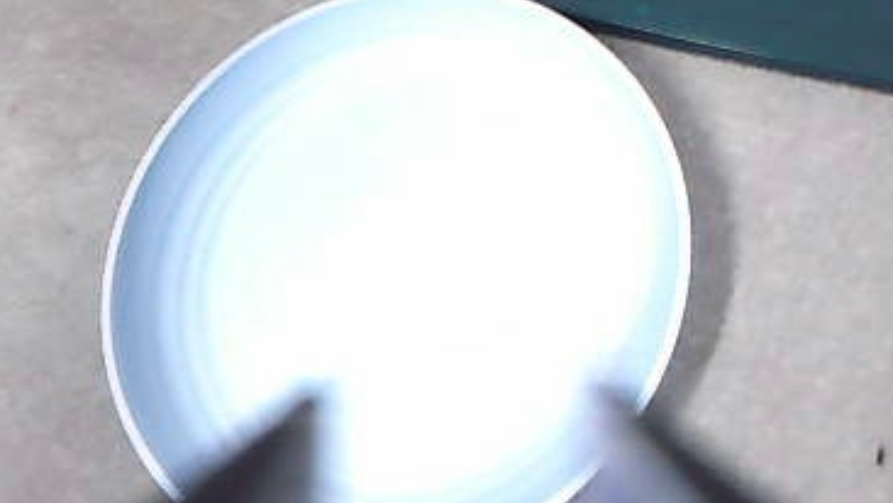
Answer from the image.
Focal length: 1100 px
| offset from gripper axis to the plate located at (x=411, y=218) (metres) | left: 0.02; down: 0.08 |
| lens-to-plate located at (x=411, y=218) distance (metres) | 0.38 |
